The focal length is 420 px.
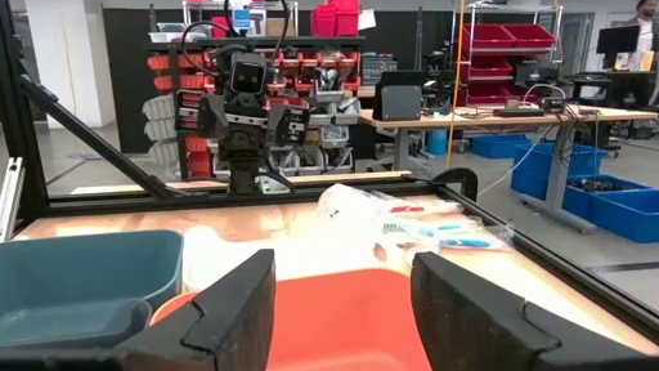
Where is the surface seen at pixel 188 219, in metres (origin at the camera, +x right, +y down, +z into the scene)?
(-0.253, 0.061, 0.728)

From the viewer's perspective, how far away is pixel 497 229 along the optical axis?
2.027 ft

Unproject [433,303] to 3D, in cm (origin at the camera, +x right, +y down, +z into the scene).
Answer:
(2.2, 2.6, 9.1)

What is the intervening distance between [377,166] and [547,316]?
2728 millimetres

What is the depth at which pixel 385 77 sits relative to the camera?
2227 millimetres

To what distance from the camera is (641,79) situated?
4090 mm

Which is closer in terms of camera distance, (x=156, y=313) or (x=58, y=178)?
(x=156, y=313)

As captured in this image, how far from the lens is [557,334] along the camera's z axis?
65mm

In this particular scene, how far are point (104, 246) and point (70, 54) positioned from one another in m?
4.813

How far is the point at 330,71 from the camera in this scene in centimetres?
232.3

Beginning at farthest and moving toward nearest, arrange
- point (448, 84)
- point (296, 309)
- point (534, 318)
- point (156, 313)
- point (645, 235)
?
point (448, 84) → point (645, 235) → point (296, 309) → point (156, 313) → point (534, 318)

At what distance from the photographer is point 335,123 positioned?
2312mm

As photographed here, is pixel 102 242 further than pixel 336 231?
No

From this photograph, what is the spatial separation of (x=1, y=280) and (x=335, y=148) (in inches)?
80.26

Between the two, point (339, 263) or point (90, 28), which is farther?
point (90, 28)

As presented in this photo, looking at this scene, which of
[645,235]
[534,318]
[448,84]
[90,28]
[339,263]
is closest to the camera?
[534,318]

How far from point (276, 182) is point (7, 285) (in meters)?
0.551

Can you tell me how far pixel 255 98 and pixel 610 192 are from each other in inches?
115.46

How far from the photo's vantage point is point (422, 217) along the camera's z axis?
0.713m

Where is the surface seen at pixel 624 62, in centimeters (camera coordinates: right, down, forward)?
(293.7, -122.4, 436.6)

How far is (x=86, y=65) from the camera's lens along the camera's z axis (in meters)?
4.276

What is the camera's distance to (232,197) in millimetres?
789

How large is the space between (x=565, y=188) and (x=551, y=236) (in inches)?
18.46
